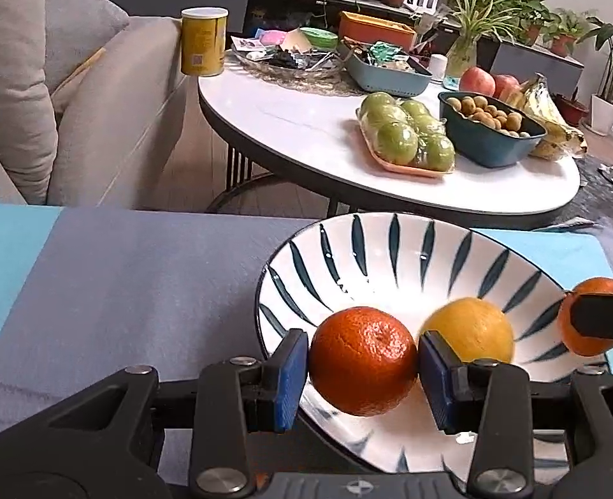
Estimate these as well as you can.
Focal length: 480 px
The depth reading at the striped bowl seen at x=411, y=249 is 11.3 inches.
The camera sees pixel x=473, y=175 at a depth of 28.1 inches.
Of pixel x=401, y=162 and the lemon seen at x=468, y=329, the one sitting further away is pixel x=401, y=162.
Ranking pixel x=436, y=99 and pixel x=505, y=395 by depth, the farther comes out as pixel x=436, y=99.
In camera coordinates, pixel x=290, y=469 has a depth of 7.2 inches.
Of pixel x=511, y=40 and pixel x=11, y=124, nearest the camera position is pixel x=11, y=124.
